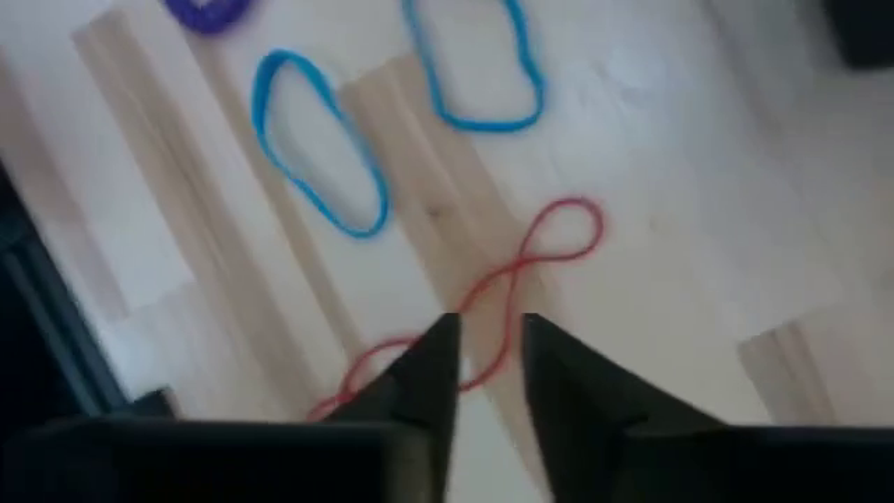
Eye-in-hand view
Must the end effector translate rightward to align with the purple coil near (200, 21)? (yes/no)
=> no
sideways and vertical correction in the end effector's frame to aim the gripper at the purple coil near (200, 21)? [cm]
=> left by 11 centimeters, up by 8 centimeters
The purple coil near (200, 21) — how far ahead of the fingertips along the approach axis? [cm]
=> 9 centimeters
